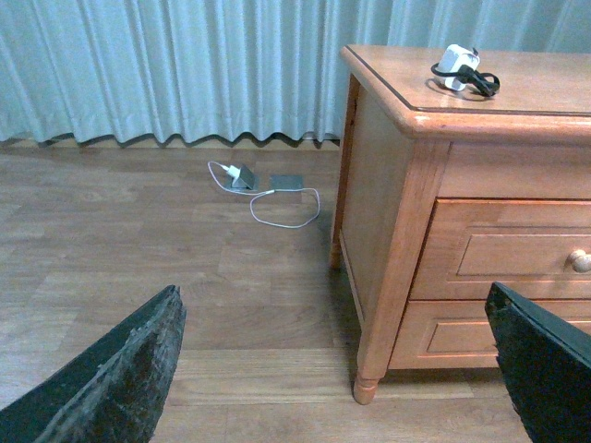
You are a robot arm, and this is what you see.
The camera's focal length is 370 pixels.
The gripper's vertical error to the charger @ x=457, y=67, expressed in its own frame, is 2.3 centimeters up.
From where the picture was taken, the charger @ x=457, y=67 is about 37.7 centimeters away.
The arm's lateral step to align the jaws with the charger @ x=457, y=67 is 15.9 centimeters to the right.
